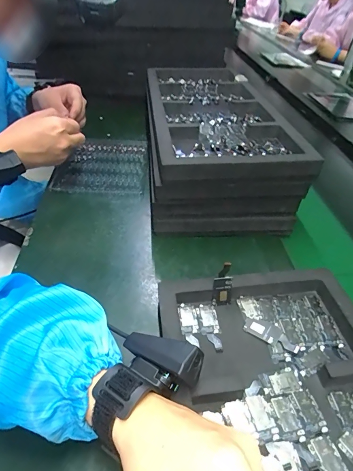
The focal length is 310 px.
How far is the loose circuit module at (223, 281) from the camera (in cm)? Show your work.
Edges: (225, 262), (221, 305)
Actual size ~ 5.0 cm
Size in the image = sqrt((225 - 221)**2 + (305 - 262)**2) = 43 px
Depth = focal length * actual size / size in the image = 310 * 5.0 / 43 = 36.0 cm
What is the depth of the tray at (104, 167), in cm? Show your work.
Edges: (54, 169), (146, 174)
Actual size ~ 18.9 cm
Size in the image = sqrt((146 - 54)**2 + (174 - 169)**2) = 92 px
Depth = focal length * actual size / size in the image = 310 * 18.9 / 92 = 63.7 cm
